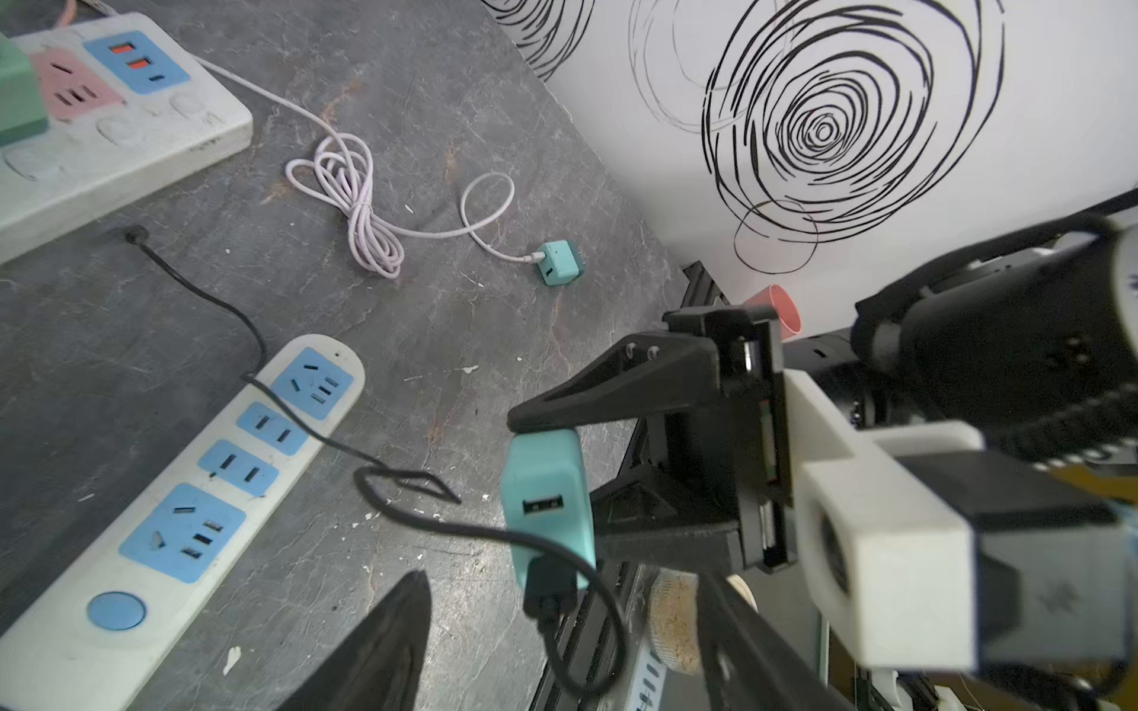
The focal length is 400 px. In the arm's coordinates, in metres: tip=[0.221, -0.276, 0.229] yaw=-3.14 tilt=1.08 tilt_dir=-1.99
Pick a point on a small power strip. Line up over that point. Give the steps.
Small power strip: pixel (101, 625)
Spot straight below the gripper: (350, 576)
Gap right in the picture ≈ -0.100 m
Gap up in the picture ≈ -0.017 m
Picture right, in the arm's axes = (cos(yaw), sin(yaw)) = (cos(-3.14), sin(-3.14)) = (-1.000, -0.002)
Picture up, in the arm's axes = (-sin(yaw), cos(yaw)) = (0.002, -1.000)
Move = gap right · picture right + gap up · picture up = -0.100 · (-1.000, -0.002) + (-0.017) · (0.002, -1.000) = (0.100, 0.017) m
Target = tip + move = (0.221, -0.276) + (0.100, 0.017) = (0.321, -0.259) m
Length of the move = √(0.100² + 0.017²) = 0.101 m
Lined up to begin with (within 0.02 m)? 0.101 ≥ 0.02, so no
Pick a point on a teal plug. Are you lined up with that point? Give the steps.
Teal plug: pixel (563, 265)
Spot straight below the gripper: (350, 576)
Gap right in the picture ≈ 0.146 m
Gap up in the picture ≈ 0.286 m
Picture right, in the arm's axes = (cos(yaw), sin(yaw)) = (cos(-3.14), sin(-3.14)) = (-1.000, -0.002)
Picture up, in the arm's axes = (-sin(yaw), cos(yaw)) = (0.002, -1.000)
Move = gap right · picture right + gap up · picture up = 0.146 · (-1.000, -0.002) + 0.286 · (0.002, -1.000) = (-0.145, -0.286) m
Target = tip + move = (0.221, -0.276) + (-0.145, -0.286) = (0.076, -0.562) m
Length of the move = √((-0.145)² + (-0.286)²) = 0.321 m
Lined up (within 0.02 m)? 0.321 ≥ 0.02, so no
